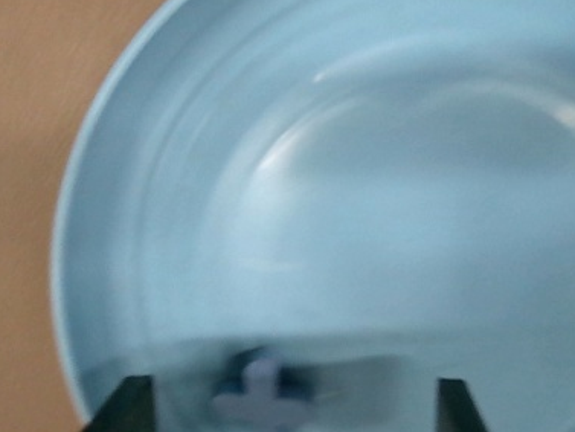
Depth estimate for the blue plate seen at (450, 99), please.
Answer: 15.3 centimetres
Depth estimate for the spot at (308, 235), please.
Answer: 16.6 centimetres
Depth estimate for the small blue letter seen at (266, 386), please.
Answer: 17.0 centimetres
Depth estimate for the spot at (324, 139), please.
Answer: 16.0 centimetres
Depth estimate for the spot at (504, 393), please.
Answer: 16.8 centimetres
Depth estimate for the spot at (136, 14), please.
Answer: 16.5 centimetres
